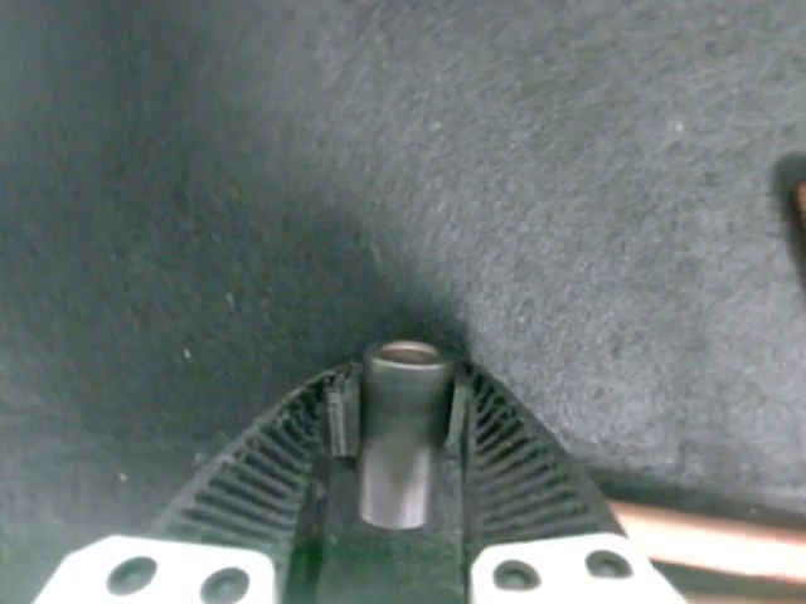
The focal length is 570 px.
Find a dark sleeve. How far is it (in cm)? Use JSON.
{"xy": [401, 469], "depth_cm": 12.3}
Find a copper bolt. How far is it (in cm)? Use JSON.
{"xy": [705, 535], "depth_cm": 13.8}
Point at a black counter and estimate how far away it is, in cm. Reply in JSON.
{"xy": [253, 151], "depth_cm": 13.8}
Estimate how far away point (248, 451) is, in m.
0.098
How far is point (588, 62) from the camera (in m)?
0.120
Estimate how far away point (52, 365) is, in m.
0.163
